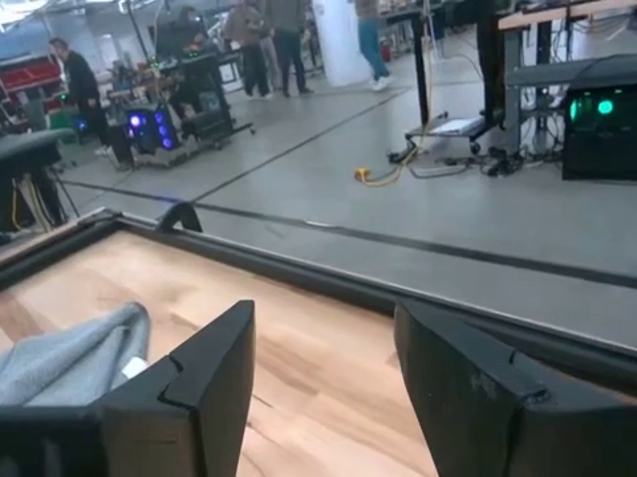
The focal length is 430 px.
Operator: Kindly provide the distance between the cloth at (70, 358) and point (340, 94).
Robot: 5.6 m
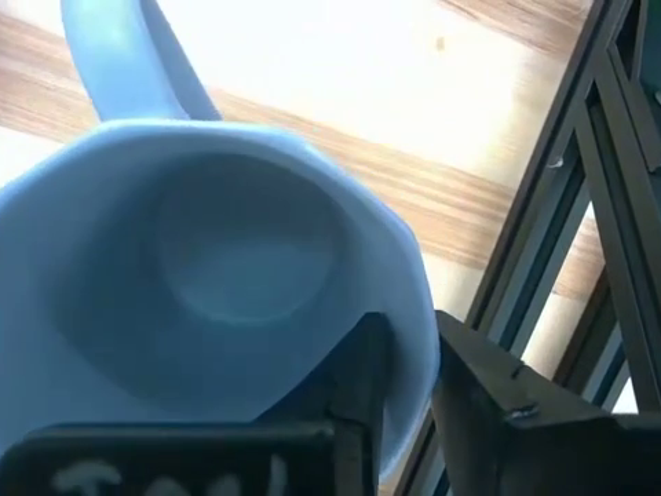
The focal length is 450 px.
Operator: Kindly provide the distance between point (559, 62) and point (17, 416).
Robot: 0.2 m
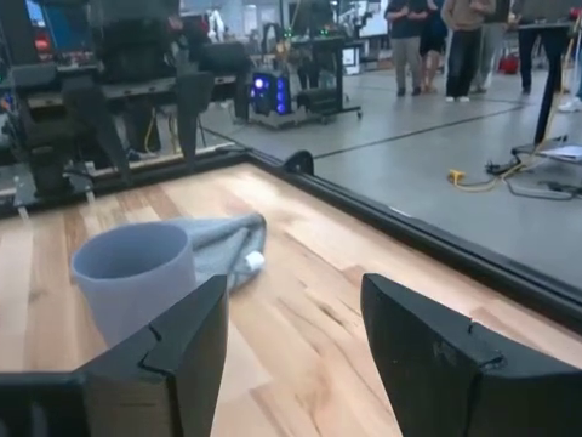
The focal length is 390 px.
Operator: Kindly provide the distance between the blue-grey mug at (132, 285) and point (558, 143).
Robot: 3.8 m
